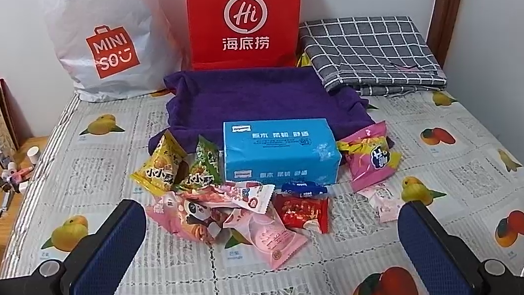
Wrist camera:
Before grasping, the arm should get the white plastic shopping bag at pixel 113,40 into the image centre. Should the camera yaw right or left?
=> left
Where, right or left, would the white plastic shopping bag at pixel 113,40 be in a top-bottom flipped copy of the picture?
=> left
